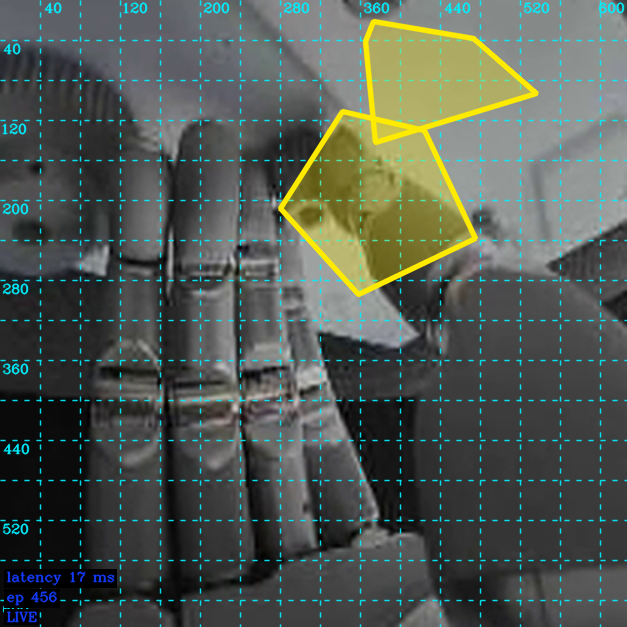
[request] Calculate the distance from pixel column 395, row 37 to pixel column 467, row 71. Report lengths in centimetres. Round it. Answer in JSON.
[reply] {"answer_cm": 3}
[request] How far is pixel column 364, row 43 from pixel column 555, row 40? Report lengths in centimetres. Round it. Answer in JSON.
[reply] {"answer_cm": 6}
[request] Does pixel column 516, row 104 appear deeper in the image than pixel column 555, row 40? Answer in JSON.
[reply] {"answer": true}
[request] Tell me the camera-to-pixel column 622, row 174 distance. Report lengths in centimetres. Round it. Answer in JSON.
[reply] {"answer_cm": 18}
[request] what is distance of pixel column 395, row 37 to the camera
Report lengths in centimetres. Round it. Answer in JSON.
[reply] {"answer_cm": 8}
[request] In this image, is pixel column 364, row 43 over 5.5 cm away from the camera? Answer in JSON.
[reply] {"answer": true}
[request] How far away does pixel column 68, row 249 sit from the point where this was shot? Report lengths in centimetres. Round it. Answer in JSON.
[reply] {"answer_cm": 10}
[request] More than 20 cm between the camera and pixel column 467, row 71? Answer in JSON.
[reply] {"answer": false}
